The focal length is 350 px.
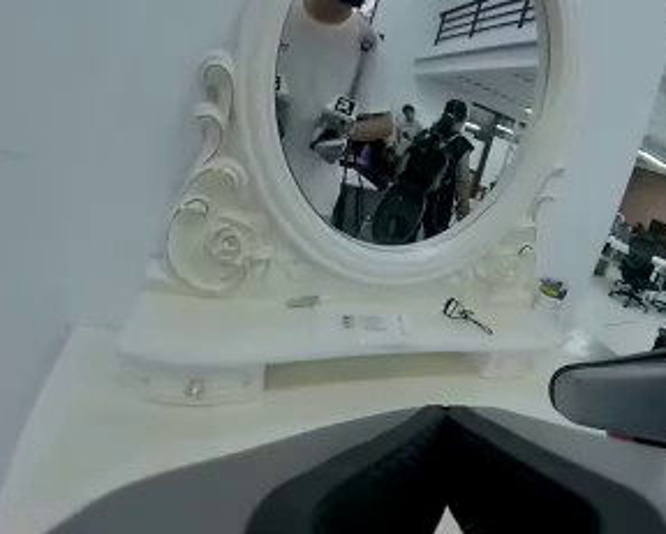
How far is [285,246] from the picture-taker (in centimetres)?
52.6

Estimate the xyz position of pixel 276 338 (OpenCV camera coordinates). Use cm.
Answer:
(-7.7, 9.6, 48.2)

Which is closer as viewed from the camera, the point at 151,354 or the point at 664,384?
the point at 664,384

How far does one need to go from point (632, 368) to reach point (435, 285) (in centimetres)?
51.4

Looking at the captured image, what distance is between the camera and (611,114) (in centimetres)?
54.2

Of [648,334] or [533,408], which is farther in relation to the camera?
[648,334]

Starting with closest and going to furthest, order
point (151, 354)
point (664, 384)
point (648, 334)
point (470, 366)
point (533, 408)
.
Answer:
point (664, 384), point (151, 354), point (533, 408), point (470, 366), point (648, 334)

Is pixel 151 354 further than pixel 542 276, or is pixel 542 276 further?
pixel 542 276

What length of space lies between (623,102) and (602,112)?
90 millimetres

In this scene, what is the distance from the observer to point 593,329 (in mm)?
2818

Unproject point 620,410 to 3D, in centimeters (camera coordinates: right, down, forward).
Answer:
(10.1, 5.7, 9.5)

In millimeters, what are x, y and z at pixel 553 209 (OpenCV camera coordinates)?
(436, -114, 595)

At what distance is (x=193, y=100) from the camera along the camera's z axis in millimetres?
439

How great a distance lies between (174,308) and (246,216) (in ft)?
0.54

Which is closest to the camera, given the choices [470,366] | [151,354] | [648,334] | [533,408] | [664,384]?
[664,384]

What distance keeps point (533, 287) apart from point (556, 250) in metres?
0.10

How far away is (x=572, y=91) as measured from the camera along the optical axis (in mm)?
475

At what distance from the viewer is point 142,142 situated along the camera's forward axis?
1.506 ft

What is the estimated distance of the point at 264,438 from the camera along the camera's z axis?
43.7cm

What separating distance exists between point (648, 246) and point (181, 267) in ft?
17.54

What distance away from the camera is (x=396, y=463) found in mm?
83

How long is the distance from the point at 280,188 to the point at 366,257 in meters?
0.17

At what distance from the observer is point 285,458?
0.08 m
